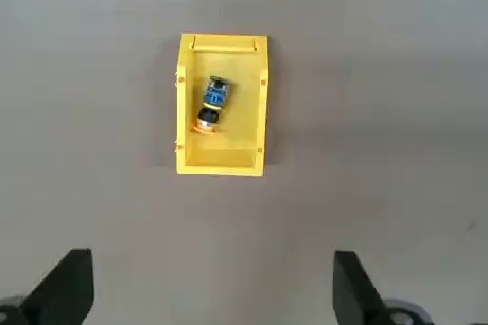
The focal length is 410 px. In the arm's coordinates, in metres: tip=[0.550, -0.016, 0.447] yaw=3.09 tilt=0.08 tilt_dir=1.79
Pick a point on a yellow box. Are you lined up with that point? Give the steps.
Yellow box: pixel (242, 146)
Where the gripper would land: (229, 96)
Error right in the picture ~ 0.018 m
Error up in the picture ~ -0.074 m
Picture right, in the arm's axes = (cos(yaw), sin(yaw)) = (cos(3.09), sin(3.09)) = (-0.999, 0.052)
Picture up, in the arm's axes = (-sin(yaw), cos(yaw)) = (-0.052, -0.999)
Move = error right * picture right + error up * picture up = 0.018 * (-0.999, 0.052) + (-0.074) * (-0.052, -0.999) = (-0.014, 0.075) m
New position = tip + move = (0.550, -0.016) + (-0.014, 0.075) = (0.536, 0.059) m
Distance to move = sqrt((-0.014)**2 + 0.075**2) = 0.076 m
Lined up (within 0.02 m)? 0.076 >= 0.02, so no
